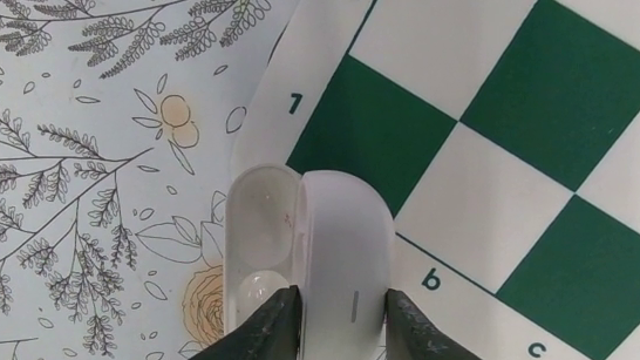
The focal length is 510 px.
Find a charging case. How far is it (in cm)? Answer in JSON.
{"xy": [310, 223], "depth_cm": 13.0}
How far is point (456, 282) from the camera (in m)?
0.152
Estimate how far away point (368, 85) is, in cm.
14.2
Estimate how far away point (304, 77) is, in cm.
14.6
